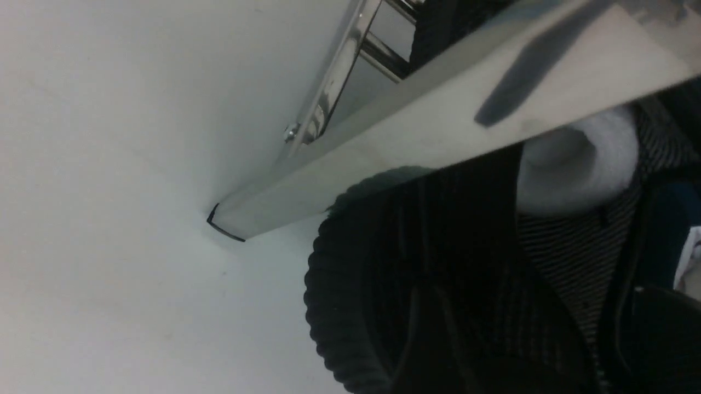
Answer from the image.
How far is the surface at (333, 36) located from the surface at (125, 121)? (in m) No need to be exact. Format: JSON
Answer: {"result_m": 0.15}
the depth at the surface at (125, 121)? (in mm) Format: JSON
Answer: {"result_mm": 256}
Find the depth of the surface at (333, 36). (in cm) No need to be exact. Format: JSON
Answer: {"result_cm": 34}
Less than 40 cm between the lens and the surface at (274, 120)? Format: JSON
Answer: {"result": true}
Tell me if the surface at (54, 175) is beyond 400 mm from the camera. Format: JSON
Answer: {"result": false}
